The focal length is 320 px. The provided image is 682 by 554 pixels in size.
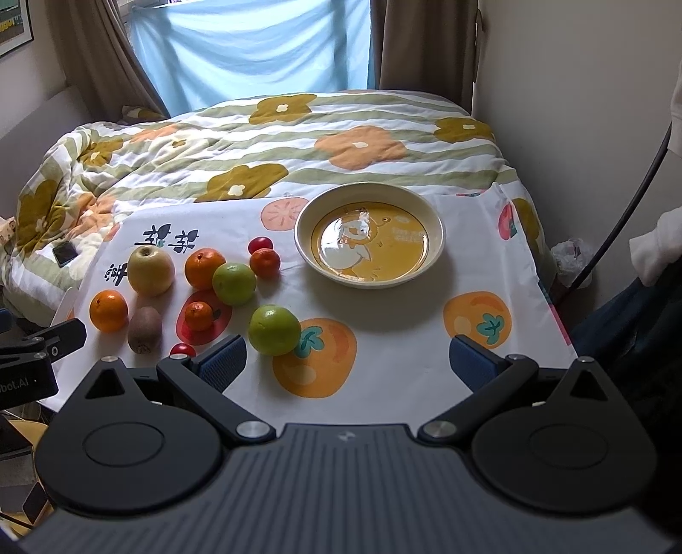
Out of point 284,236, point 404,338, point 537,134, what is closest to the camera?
point 404,338

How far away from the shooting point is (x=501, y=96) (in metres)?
1.10

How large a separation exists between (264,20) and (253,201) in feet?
4.48

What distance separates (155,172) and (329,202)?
2.883 feet

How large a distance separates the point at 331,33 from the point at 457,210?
140.2 cm

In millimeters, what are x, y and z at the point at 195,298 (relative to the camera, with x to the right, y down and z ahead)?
(-203, 47, 393)

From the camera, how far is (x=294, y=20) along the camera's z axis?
125.4cm

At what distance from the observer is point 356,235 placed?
0.45 metres

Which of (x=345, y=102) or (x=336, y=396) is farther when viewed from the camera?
(x=345, y=102)

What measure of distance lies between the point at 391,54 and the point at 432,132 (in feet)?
1.94

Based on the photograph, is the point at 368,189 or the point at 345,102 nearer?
the point at 368,189

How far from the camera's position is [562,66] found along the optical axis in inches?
26.30

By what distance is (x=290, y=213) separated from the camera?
0.50 m

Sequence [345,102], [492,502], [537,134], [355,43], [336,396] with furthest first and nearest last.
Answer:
1. [355,43]
2. [345,102]
3. [537,134]
4. [336,396]
5. [492,502]

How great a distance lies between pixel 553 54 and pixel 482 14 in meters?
0.57

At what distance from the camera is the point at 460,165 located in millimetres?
878

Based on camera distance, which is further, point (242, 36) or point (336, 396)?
point (242, 36)

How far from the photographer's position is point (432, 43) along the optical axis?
1227 millimetres

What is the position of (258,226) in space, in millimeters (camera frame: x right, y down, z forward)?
(-136, -58, 482)

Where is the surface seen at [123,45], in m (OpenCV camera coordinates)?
(-1.188, -1.163, 1.067)

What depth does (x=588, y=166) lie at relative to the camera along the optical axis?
27.09 inches

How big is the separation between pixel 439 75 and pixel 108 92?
185.9 cm

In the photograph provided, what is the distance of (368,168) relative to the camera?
90.4cm
